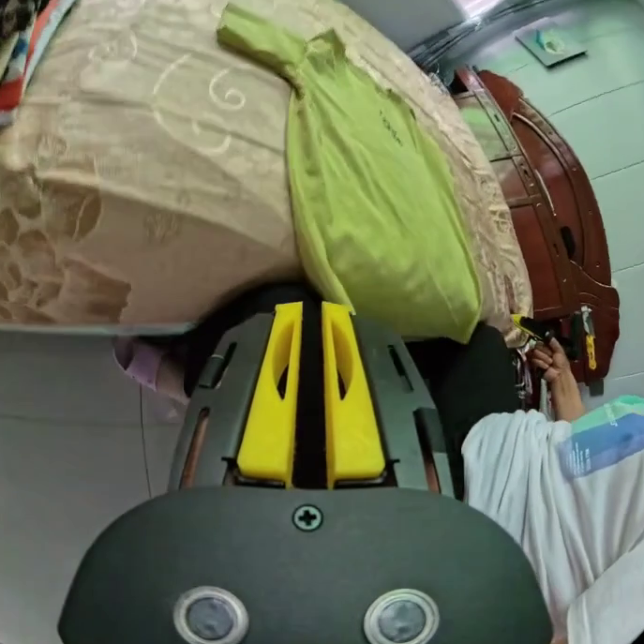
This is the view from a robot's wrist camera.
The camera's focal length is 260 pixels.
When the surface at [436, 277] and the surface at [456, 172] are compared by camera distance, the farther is the surface at [456, 172].
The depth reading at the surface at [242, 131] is 33.9 centimetres.
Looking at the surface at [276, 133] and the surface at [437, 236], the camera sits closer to the surface at [276, 133].
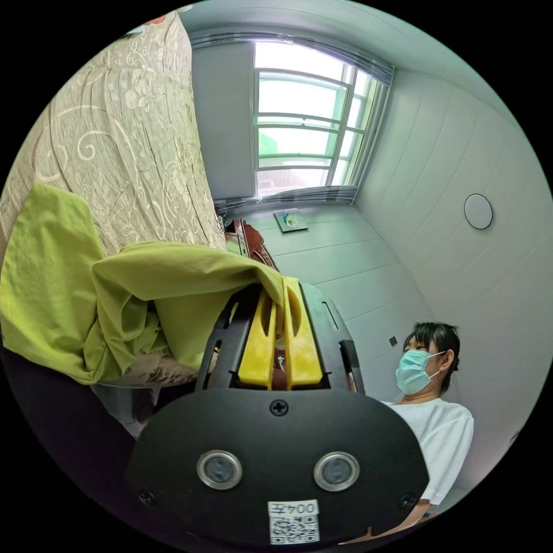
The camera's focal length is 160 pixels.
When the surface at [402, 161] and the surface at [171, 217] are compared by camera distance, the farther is the surface at [402, 161].
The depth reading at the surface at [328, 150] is 293.3 centimetres.
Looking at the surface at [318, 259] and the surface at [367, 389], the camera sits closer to the surface at [367, 389].
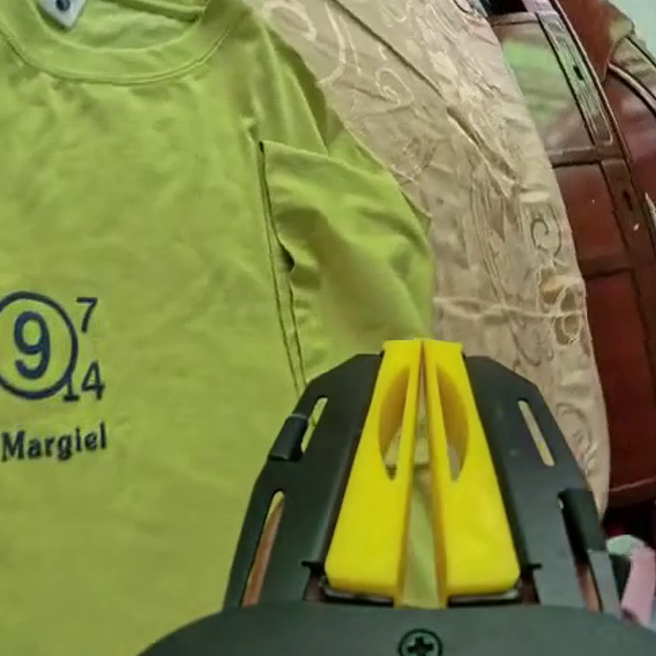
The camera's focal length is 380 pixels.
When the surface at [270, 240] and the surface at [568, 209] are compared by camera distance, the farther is the surface at [568, 209].
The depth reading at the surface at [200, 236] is 29.3 centimetres.
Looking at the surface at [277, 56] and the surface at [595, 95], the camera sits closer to the surface at [277, 56].
